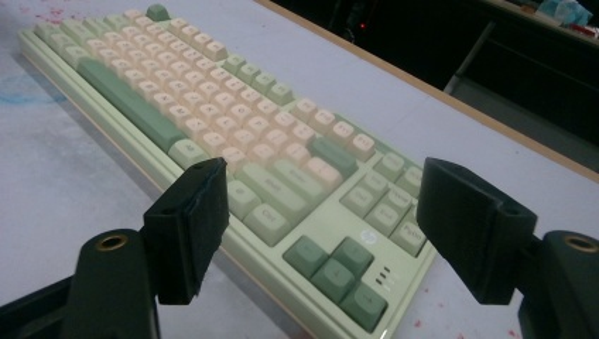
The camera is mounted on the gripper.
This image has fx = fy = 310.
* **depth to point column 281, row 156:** 218 millimeters.
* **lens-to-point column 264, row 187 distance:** 188 millimeters.
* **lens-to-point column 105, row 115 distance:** 214 millimeters.
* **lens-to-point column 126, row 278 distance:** 57 millimeters.
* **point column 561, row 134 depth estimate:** 1375 millimeters.
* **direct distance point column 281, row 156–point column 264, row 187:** 38 millimeters.
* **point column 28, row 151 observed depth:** 198 millimeters.
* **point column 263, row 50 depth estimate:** 410 millimeters.
